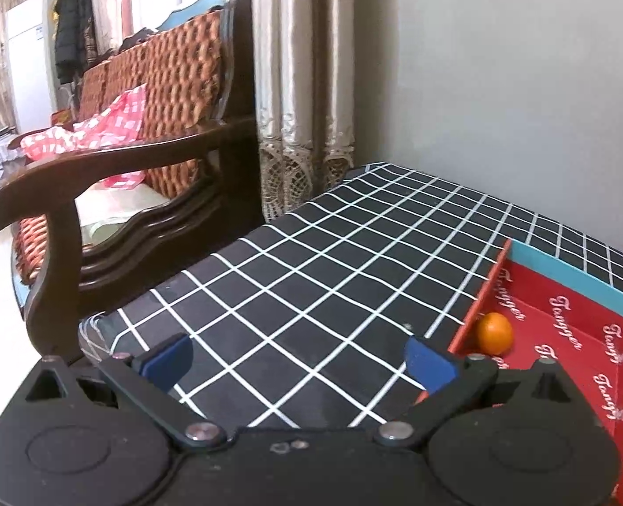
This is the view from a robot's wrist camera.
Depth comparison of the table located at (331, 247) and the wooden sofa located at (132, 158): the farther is the wooden sofa.
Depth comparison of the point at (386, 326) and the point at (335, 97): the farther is the point at (335, 97).
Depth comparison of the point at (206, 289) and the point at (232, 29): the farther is the point at (232, 29).
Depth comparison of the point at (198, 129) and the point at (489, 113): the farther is the point at (198, 129).
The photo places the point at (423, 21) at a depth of 17.4 inches.
